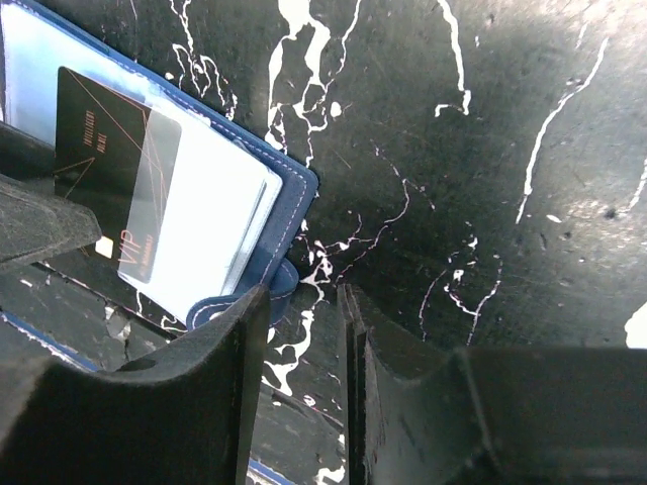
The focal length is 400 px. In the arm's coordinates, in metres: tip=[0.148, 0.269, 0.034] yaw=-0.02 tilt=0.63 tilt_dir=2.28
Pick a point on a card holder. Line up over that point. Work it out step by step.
Card holder: at (268, 268)
Spot straight below the gripper: (324, 268)
Gap right in the picture ≈ -0.023 m
Gap up in the picture ≈ -0.001 m
Picture right, in the arm's axes = (cos(yaw), sin(yaw)) = (cos(-0.02), sin(-0.02)) = (1.000, -0.020)
Picture up, in the arm's axes = (-sin(yaw), cos(yaw)) = (0.020, 1.000)
Move = gap right * picture right + gap up * picture up = -0.023 * (1.000, -0.020) + (-0.001) * (0.020, 1.000) = (-0.023, -0.001) m
New position = tip + move = (0.148, 0.269) + (-0.023, -0.001) = (0.125, 0.268) m
Distance to move = sqrt((-0.023)^2 + (-0.001)^2) = 0.023 m
Lined up before the move (within 0.02 m)? 0.023 >= 0.02, so no
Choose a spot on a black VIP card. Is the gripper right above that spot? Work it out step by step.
Black VIP card: at (117, 146)
Spot straight below the gripper: (324, 268)
Gap right in the picture ≈ -0.085 m
Gap up in the picture ≈ 0.047 m
Picture right, in the arm's axes = (cos(yaw), sin(yaw)) = (cos(-0.02), sin(-0.02)) = (1.000, -0.020)
Picture up, in the arm's axes = (-sin(yaw), cos(yaw)) = (0.020, 1.000)
Move = gap right * picture right + gap up * picture up = -0.085 * (1.000, -0.020) + 0.047 * (0.020, 1.000) = (-0.084, 0.049) m
New position = tip + move = (0.148, 0.269) + (-0.084, 0.049) = (0.064, 0.318) m
Distance to move = sqrt((-0.084)^2 + 0.049^2) = 0.097 m
Lined up (within 0.02 m)? 0.097 >= 0.02, so no
